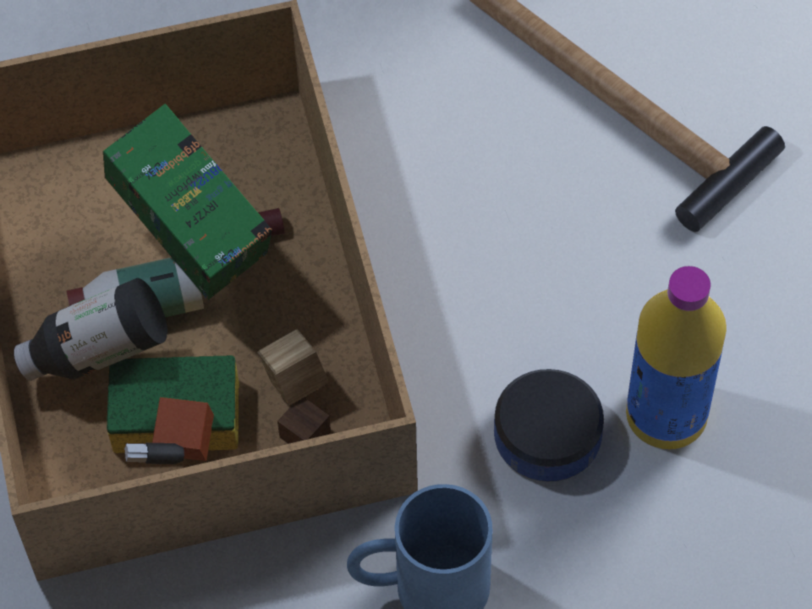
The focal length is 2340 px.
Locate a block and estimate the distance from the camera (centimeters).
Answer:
(184, 426), 176.6 centimeters

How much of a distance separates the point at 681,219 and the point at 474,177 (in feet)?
0.581

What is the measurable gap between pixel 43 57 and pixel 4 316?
213 mm

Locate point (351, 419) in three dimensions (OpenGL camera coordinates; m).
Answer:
(-0.043, -0.091, -1.847)

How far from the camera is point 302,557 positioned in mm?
1792

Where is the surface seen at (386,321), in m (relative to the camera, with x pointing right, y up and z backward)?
(-0.015, -0.013, -1.756)

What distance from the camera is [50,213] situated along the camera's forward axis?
1.948 metres

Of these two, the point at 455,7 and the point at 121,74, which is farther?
the point at 455,7

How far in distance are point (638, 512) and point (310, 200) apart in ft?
1.264

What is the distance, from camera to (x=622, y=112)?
1.976m

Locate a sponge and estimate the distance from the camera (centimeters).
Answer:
(172,381), 182.1 centimeters

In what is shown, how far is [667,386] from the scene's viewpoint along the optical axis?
5.723ft

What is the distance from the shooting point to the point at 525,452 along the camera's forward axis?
5.888 feet

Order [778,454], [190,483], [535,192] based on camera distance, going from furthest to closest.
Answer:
[535,192], [778,454], [190,483]

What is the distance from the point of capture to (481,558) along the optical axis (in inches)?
66.08

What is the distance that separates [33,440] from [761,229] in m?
0.618

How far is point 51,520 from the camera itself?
67.08 inches

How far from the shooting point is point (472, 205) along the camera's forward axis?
1.949m

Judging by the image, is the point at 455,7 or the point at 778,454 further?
the point at 455,7
